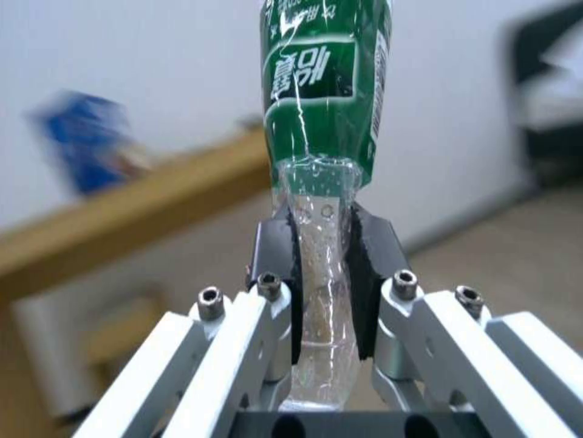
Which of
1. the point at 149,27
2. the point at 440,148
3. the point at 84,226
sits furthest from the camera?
the point at 440,148

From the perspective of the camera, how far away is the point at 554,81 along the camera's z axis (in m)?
1.597

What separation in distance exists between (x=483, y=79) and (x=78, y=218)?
2.201 m

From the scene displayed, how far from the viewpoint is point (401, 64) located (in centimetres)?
170.7

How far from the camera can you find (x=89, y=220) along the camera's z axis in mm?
1147

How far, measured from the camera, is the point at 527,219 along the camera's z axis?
1.588 m

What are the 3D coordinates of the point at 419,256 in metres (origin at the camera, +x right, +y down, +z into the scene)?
(0.728, 0.157, 1.690)

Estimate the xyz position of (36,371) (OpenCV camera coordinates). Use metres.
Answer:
(-1.259, 0.556, 1.433)

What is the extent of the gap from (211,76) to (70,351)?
1.318 metres

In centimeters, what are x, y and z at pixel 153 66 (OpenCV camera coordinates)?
(-69.9, -58.0, 147.4)

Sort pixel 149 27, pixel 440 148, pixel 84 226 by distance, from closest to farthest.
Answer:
1. pixel 84 226
2. pixel 149 27
3. pixel 440 148

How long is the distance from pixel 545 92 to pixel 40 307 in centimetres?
285.1

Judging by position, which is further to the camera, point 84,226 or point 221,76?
point 221,76

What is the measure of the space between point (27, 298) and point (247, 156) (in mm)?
1239

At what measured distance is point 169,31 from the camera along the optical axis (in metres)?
1.472

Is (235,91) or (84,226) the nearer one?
(84,226)

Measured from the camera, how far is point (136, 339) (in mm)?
1327

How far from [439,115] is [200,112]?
1.387 meters

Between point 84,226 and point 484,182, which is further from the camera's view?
point 484,182

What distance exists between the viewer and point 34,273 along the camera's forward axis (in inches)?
54.56

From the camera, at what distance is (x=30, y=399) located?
1366 mm

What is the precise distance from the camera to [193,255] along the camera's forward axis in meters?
1.623

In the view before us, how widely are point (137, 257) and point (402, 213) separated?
1.523 meters
